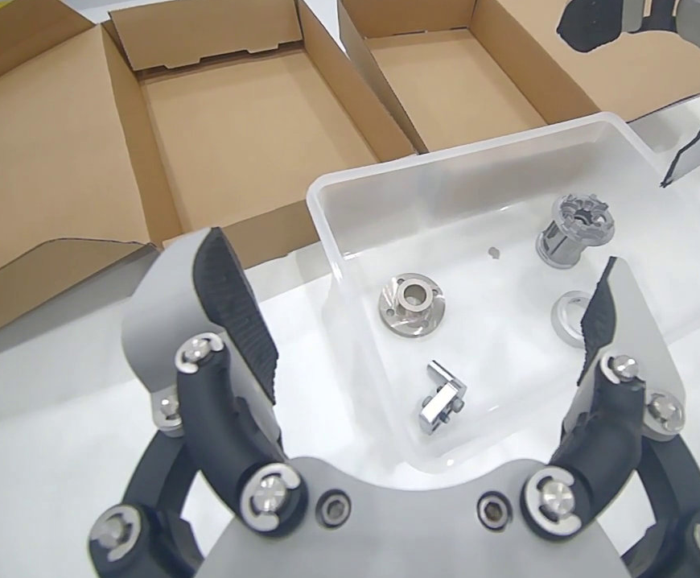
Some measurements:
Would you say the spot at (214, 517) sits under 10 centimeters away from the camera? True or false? false
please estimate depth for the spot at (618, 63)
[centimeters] 37.8
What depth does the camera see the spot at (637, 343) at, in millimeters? 83
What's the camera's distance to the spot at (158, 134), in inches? 16.3
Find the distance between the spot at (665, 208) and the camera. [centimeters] 29.2
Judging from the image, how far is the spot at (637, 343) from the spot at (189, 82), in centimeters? 51.7
